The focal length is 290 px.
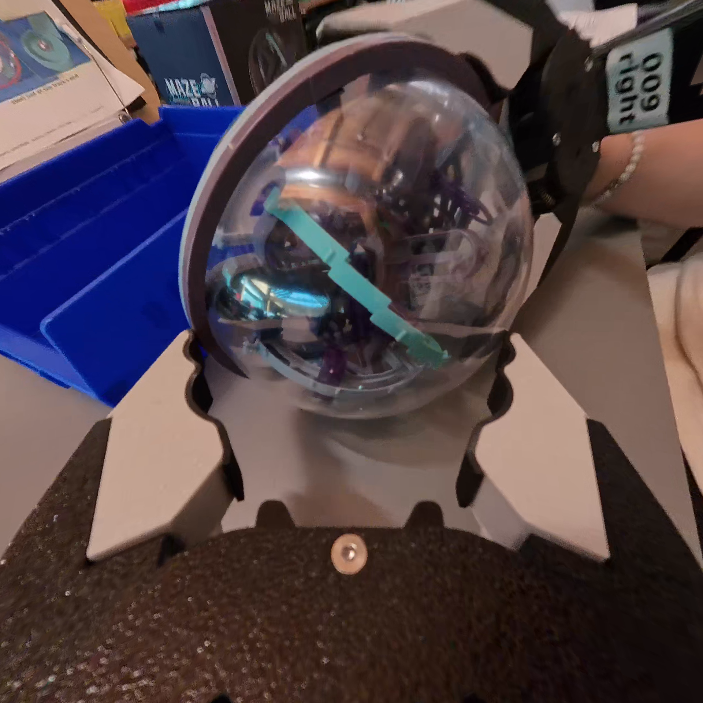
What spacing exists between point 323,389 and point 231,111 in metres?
0.34

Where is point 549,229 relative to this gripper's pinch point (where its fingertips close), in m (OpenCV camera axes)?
(0.117, -0.058, 0.021)

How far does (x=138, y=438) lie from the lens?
2.95 inches

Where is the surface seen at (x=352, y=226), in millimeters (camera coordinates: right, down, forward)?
(0, -40, 95)

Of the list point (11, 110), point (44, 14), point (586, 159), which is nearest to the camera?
point (586, 159)

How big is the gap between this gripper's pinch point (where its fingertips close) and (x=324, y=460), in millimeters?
91

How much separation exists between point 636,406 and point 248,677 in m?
0.24

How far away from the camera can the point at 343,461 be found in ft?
0.60

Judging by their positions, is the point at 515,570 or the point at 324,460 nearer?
the point at 515,570

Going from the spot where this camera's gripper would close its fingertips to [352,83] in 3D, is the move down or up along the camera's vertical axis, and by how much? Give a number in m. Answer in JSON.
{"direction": "up", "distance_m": 0.067}

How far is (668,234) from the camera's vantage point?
117.1 cm

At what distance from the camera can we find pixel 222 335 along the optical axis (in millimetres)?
118

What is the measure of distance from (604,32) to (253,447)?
35.22 inches

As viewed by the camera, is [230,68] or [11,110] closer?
[11,110]

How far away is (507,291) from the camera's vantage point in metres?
0.12

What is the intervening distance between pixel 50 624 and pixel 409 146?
136 millimetres

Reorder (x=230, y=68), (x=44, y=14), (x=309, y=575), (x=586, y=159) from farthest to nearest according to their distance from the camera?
(x=230, y=68) > (x=44, y=14) > (x=586, y=159) > (x=309, y=575)

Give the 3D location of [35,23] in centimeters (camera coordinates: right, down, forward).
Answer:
(-30.0, -31.0, 28.0)

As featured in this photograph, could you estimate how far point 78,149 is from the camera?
0.927ft

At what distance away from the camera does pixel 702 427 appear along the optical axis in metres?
0.23

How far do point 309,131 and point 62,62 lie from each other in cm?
40.3

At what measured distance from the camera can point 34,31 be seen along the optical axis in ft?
0.91

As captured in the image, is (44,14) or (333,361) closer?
(333,361)

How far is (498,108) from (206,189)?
158 millimetres

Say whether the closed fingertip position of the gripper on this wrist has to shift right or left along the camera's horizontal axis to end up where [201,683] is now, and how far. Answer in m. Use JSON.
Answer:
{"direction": "left", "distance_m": 0.019}

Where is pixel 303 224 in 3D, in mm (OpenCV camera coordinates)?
(-15, -40, 92)

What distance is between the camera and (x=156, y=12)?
37.1cm
